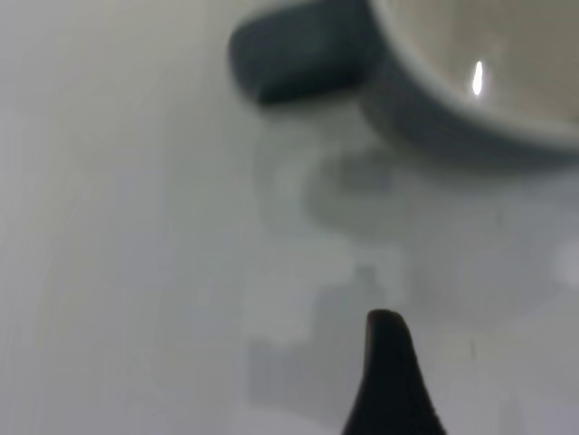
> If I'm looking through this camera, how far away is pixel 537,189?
Its depth is about 0.210 m.
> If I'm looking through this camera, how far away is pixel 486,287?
Its depth is about 0.216 m.
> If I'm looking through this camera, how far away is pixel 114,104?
Its depth is about 0.241 m.
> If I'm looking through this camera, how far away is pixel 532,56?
Its depth is about 0.207 m.
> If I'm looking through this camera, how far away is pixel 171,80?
Its depth is about 0.235 m.
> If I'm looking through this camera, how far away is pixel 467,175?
Its depth is about 0.214 m.
